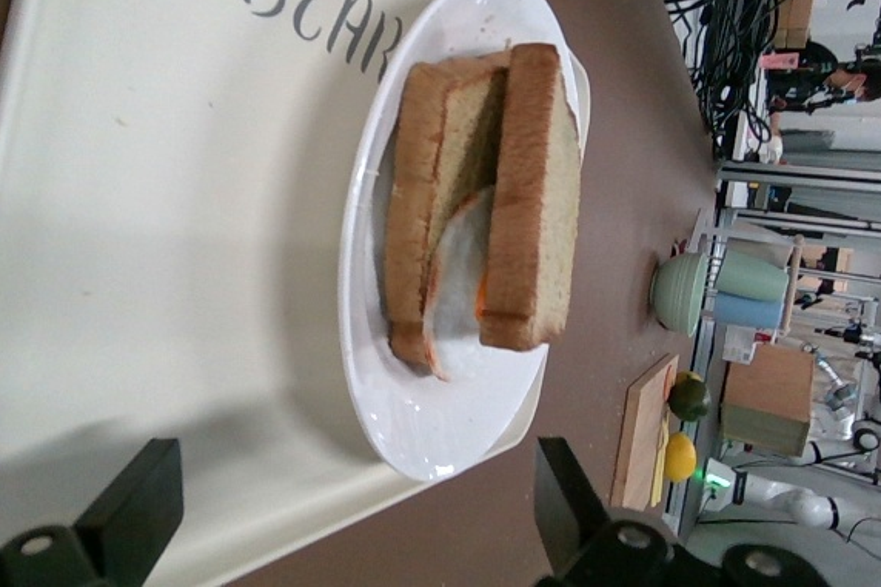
left/right shift for the plate at <432, 410> - right: 2.7 cm
claw tip to the egg slice distance - 10.5 cm
the plate at <432, 410> depth estimate - 29.0 cm
